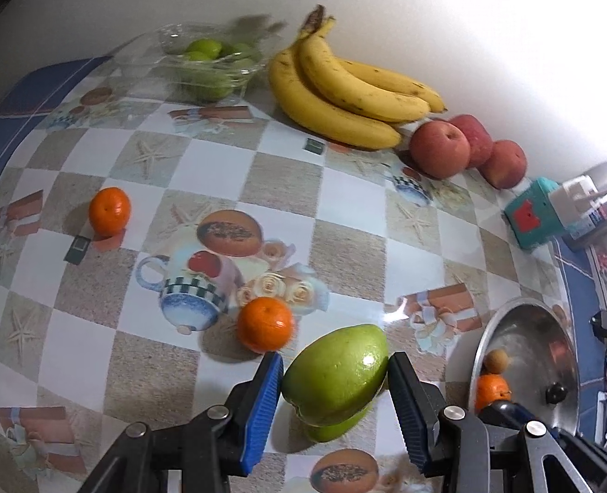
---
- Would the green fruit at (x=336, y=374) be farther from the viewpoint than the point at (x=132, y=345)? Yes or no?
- no
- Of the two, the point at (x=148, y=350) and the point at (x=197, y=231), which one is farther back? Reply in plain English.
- Farther: the point at (x=197, y=231)
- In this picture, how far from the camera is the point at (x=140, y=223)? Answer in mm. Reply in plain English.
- Roughly 205 mm from the viewpoint.
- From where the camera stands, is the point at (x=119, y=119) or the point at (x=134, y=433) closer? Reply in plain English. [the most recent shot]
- Should be the point at (x=134, y=433).
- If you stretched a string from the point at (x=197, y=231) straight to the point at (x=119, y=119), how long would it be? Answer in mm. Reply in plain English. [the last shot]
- Looks like 185 mm.
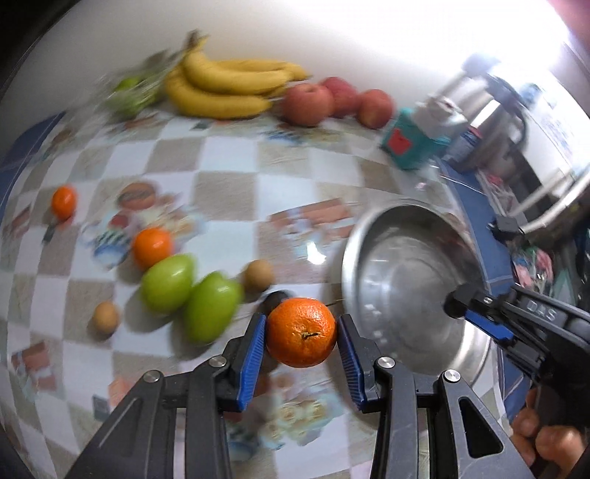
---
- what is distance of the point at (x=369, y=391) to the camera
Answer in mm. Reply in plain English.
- 63 mm.
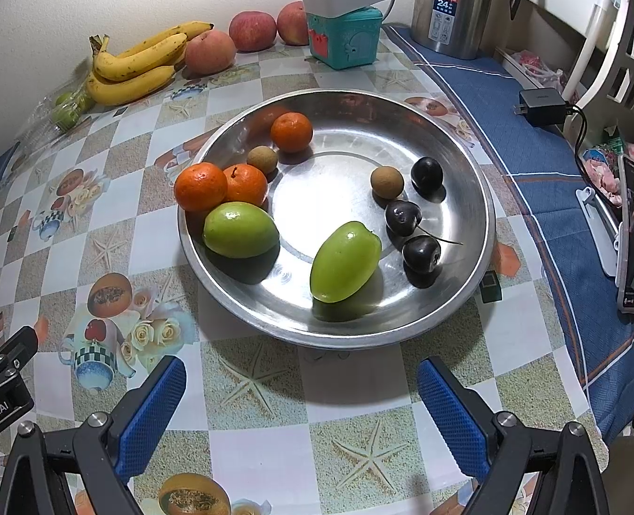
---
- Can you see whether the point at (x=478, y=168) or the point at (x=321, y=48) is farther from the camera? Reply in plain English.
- The point at (x=321, y=48) is the more distant one.
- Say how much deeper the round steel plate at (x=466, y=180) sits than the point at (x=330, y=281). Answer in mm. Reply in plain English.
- Approximately 37 mm.
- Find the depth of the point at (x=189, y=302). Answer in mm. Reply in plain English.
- Its depth is about 193 mm.
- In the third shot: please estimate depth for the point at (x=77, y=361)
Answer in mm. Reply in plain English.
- The depth is 168 mm.
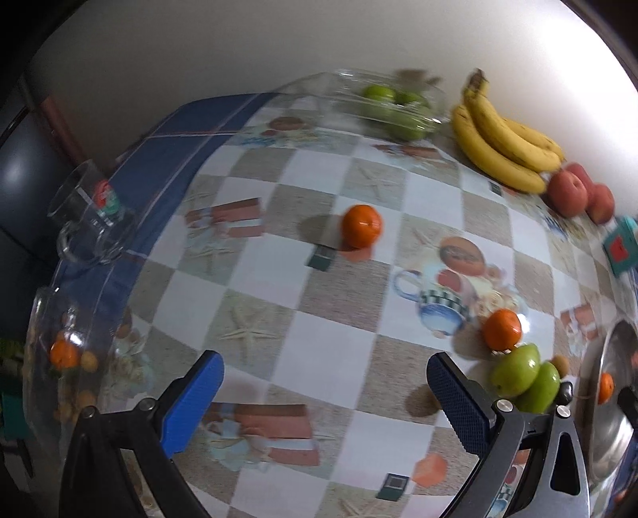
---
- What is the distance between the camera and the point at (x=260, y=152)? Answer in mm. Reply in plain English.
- Its depth is about 269 mm.
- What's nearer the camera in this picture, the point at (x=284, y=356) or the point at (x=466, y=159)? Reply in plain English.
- Should be the point at (x=284, y=356).
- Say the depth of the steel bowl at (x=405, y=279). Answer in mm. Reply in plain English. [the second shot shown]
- Estimated at 235 mm.
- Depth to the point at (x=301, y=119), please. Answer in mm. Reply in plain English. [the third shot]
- Somewhere near 228 mm.
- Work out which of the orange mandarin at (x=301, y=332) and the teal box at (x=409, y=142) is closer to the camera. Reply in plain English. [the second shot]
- The orange mandarin is in front.
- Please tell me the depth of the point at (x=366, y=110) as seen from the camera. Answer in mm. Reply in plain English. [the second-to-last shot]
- The point at (x=366, y=110) sits about 248 mm away.
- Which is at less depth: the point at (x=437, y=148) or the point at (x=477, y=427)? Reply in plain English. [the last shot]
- Closer: the point at (x=477, y=427)
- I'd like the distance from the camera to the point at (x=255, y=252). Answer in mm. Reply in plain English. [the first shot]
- It's 218 mm away.
